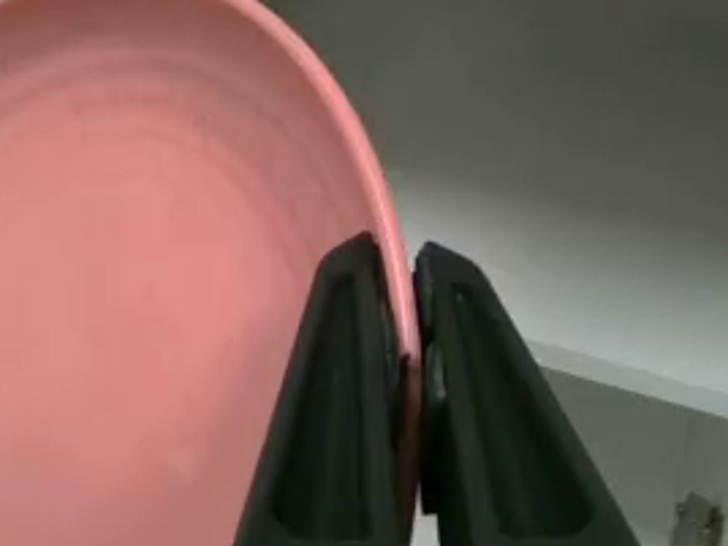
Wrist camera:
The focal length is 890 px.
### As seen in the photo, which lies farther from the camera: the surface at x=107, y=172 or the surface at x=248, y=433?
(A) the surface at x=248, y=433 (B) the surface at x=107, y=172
(B)

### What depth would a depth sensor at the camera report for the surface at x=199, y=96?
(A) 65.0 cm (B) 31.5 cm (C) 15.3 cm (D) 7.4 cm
(C)

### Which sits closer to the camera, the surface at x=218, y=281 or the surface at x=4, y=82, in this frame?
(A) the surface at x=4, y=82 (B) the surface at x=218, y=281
(B)

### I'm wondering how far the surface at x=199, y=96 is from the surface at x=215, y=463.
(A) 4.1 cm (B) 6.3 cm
(B)

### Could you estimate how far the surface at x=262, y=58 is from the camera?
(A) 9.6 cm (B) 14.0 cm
(B)

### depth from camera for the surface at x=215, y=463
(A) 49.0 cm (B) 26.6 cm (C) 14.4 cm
(C)

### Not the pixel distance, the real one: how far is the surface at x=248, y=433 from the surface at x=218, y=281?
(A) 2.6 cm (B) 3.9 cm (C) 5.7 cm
(A)

